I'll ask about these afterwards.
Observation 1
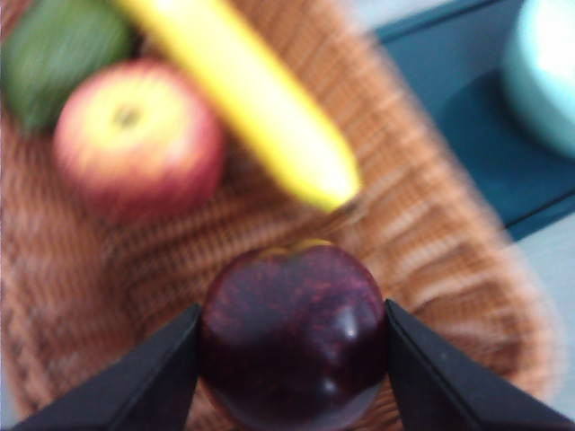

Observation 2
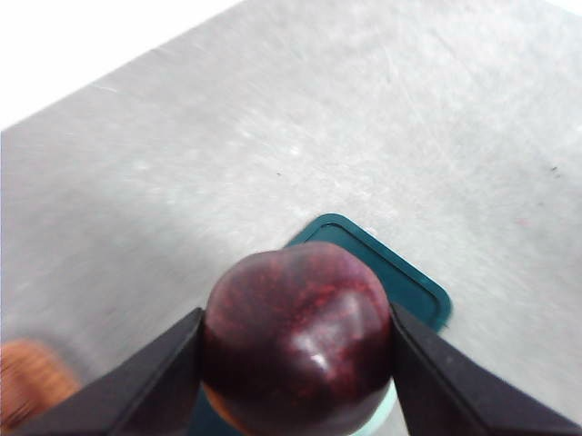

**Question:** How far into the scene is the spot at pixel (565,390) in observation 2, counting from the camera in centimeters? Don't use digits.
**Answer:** Thirty-six centimetres.

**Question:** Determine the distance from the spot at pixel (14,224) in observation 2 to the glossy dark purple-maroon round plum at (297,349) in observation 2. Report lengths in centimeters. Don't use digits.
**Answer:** Forty-five centimetres.

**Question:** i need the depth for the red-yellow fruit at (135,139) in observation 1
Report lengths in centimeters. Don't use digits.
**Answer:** Sixteen centimetres.

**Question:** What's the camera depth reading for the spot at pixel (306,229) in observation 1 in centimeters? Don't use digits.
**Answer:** Twenty-three centimetres.

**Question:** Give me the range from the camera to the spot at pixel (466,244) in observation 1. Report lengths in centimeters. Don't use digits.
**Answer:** Eighteen centimetres.

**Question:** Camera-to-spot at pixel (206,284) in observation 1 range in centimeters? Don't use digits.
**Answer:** Twenty-one centimetres.

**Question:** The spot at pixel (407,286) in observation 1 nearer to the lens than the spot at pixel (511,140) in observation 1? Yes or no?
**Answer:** Yes.

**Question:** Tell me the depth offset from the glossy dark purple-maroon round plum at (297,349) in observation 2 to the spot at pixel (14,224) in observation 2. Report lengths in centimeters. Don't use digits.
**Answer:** Thirty-three centimetres.

